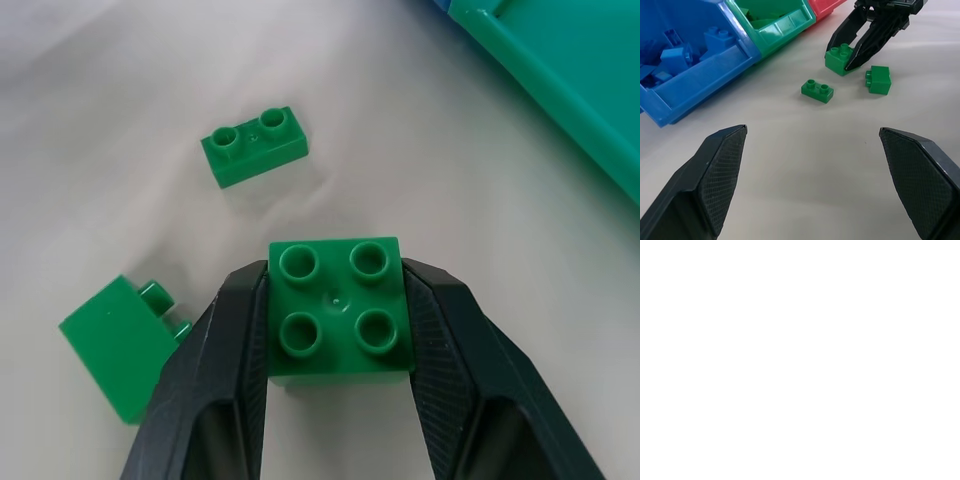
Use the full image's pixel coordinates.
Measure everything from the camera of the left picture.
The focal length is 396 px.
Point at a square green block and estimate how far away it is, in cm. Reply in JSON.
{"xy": [338, 311], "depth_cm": 8.5}
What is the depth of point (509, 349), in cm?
6.4
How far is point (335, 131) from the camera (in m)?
0.15
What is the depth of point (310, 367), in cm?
8.1
